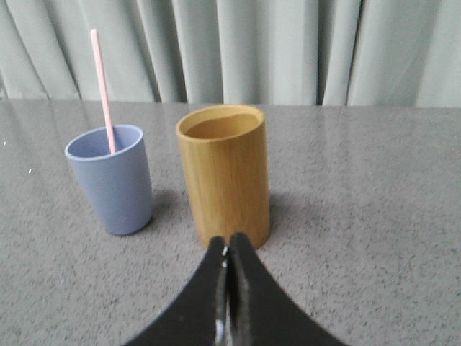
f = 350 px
Operator: Along the viewing direction, how far away is the chopstick at (x=103, y=86)?
(1) 0.720m
(2) 1.302m
(3) 2.352m
(4) 0.399m
Robot: 4
Operator: For this image, determine the depth of the blue cup at (x=112, y=179).
(1) 0.191m
(2) 0.647m
(3) 0.104m
(4) 0.352m
Robot: 4
